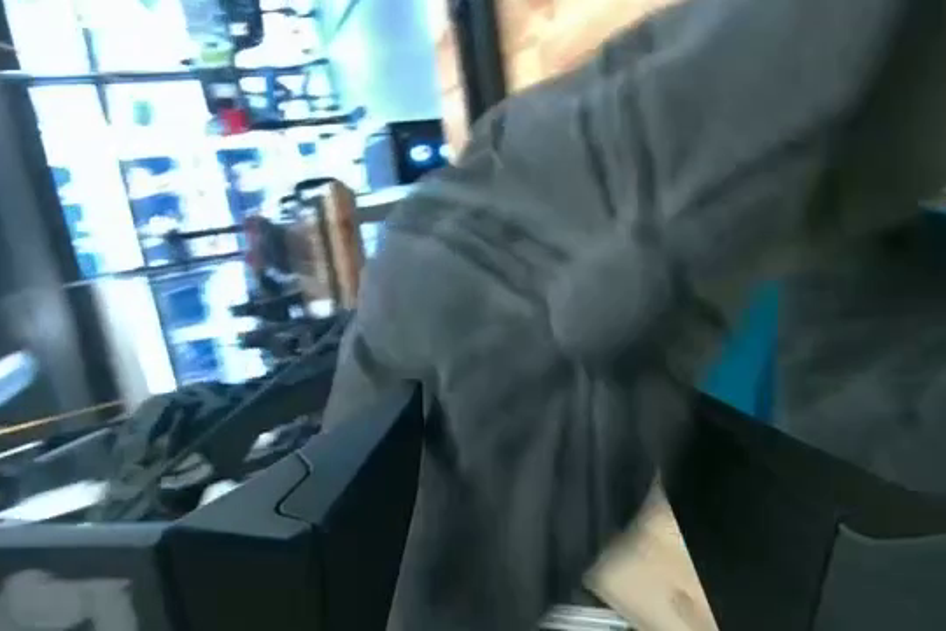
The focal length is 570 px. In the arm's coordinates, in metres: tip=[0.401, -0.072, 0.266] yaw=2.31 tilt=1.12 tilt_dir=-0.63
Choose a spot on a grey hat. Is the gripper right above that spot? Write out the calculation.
Grey hat: pixel (585, 333)
Going straight down, the gripper lands at: (552, 414)
Error right in the picture ≈ 0.007 m
Error up in the picture ≈ 0.022 m
Picture right, in the arm's axes = (cos(yaw), sin(yaw)) = (cos(2.31), sin(2.31)) = (-0.674, 0.739)
Picture up, in the arm's axes = (-sin(yaw), cos(yaw)) = (-0.739, -0.674)
Move = error right · picture right + error up · picture up = 0.007 · (-0.674, 0.739) + 0.022 · (-0.739, -0.674) = (-0.021, -0.010) m
New position = tip + move = (0.401, -0.072) + (-0.021, -0.010) = (0.380, -0.082) m
Distance to move = √((-0.021)² + (-0.010)²) = 0.023 m
Lined up (within 0.02 m)? 0.023 ≥ 0.02, so no
